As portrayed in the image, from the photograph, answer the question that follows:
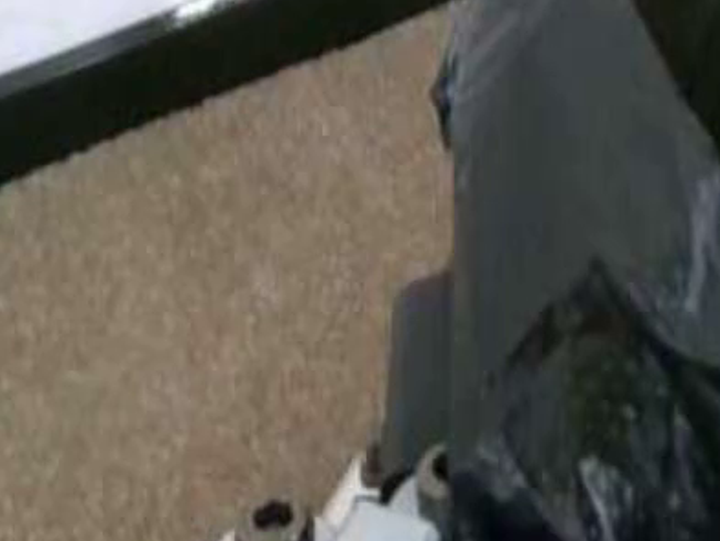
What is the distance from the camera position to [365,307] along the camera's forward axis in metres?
0.47

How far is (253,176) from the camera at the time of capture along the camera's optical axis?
0.50m

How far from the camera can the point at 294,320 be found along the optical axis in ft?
1.52

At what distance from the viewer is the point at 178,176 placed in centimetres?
49.3

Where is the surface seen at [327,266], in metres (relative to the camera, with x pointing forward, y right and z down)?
(0.479, -0.016, -0.001)

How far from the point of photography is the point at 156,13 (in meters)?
0.47

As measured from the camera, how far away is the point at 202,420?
0.44 meters

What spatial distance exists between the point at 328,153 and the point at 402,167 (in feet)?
0.14

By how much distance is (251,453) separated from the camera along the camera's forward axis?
43.2 centimetres

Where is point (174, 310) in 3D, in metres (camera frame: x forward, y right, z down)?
(0.460, -0.092, 0.015)

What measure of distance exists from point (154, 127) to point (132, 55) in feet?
0.13

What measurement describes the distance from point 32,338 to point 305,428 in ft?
0.44

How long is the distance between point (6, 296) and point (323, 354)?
0.16 meters

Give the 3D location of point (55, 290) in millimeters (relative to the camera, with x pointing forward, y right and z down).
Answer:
(459, -150, 8)

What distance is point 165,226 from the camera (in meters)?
0.48

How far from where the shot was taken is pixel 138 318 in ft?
1.50

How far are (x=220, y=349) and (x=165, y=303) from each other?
1.34 inches
